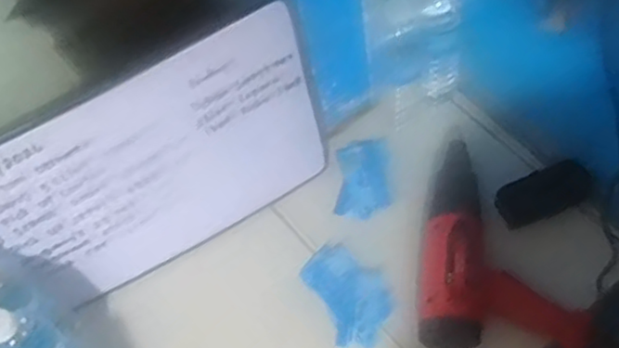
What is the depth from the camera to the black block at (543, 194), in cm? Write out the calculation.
Edges: (499, 213), (590, 172)
Physical size across the view ≈ 12.6 cm
Size in pixels = √((590 − 499)² + (213 − 172)²) = 100 px
Focal length ≈ 680 px
Distance = focal length × physical size ÷ size in pixels = 680 × 12.6 ÷ 100 = 85.7 cm
